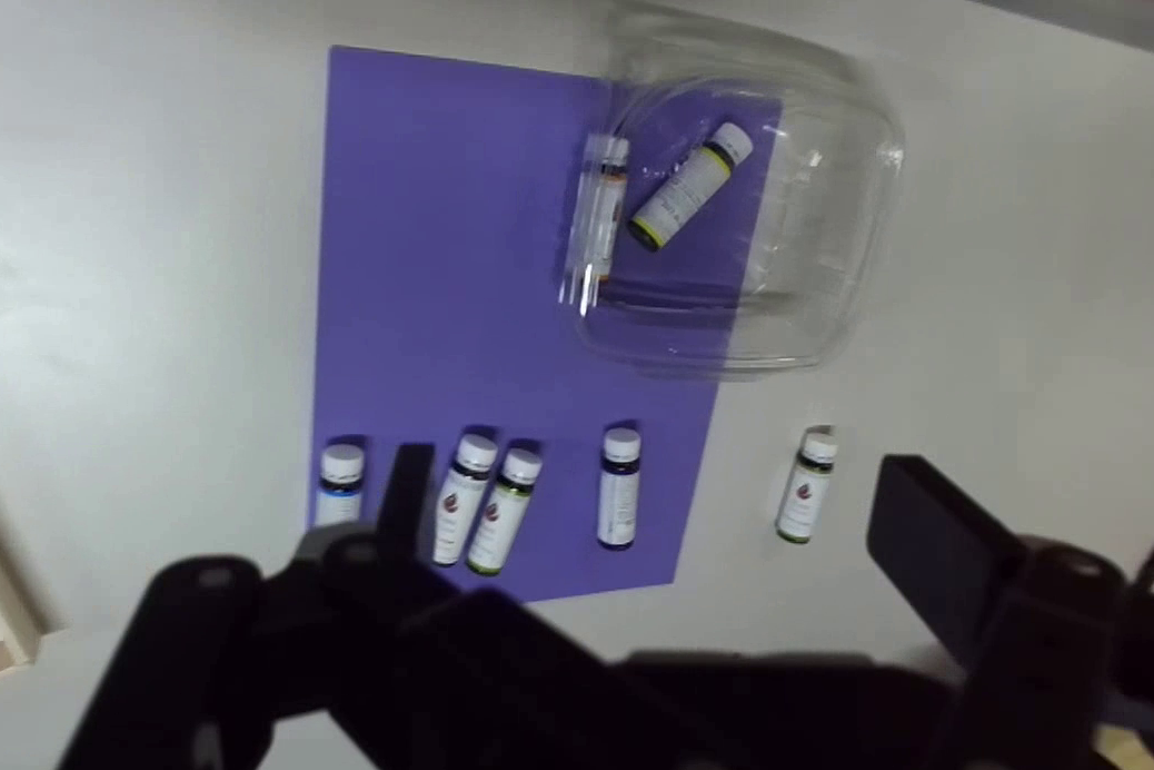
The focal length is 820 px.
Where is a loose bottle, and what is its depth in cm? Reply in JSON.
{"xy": [804, 495], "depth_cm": 58.7}
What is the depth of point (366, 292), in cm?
43.3
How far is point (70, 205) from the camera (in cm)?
37.0
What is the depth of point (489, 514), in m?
0.50
